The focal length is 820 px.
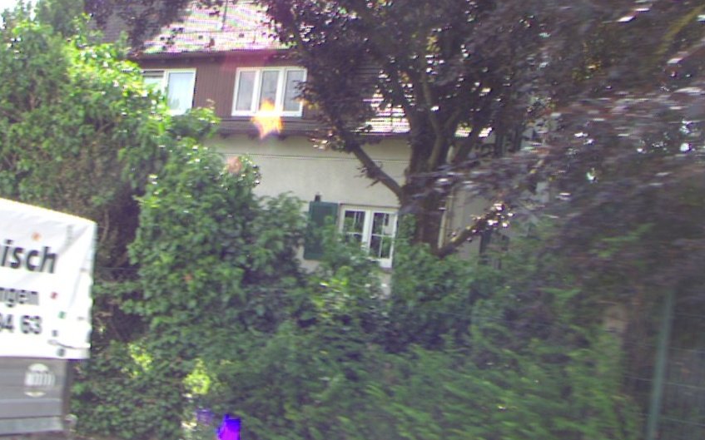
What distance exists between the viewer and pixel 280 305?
6.57 m

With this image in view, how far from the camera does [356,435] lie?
5.83 meters

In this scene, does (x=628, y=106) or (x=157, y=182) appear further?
(x=157, y=182)

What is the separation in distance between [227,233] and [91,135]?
1.56m

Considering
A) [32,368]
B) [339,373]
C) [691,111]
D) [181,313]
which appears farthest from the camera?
[181,313]

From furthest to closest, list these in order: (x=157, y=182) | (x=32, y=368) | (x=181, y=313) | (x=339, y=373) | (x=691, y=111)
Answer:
1. (x=157, y=182)
2. (x=181, y=313)
3. (x=339, y=373)
4. (x=691, y=111)
5. (x=32, y=368)

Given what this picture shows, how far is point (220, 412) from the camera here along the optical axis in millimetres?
6101

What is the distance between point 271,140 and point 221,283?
35.5 ft

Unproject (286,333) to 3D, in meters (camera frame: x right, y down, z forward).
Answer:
(-0.48, 0.79, 5.93)

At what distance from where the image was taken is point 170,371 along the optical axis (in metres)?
6.31

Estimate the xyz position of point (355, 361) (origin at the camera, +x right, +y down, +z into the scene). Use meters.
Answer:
(0.02, 1.12, 6.80)

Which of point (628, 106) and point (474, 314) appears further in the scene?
point (474, 314)

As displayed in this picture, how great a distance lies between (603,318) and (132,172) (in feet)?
12.9

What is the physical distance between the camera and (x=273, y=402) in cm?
596

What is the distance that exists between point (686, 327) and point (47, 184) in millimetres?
5148

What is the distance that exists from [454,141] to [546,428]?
776 centimetres

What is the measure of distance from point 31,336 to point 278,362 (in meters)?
2.39

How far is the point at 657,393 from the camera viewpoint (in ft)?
18.2

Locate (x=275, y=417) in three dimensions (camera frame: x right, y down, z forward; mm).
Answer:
(-574, 1427, 6096)

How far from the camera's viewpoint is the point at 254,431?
598 cm

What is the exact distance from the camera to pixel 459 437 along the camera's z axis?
18.3ft

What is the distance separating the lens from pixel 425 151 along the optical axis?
11.9m

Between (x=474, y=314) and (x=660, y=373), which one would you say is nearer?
(x=660, y=373)
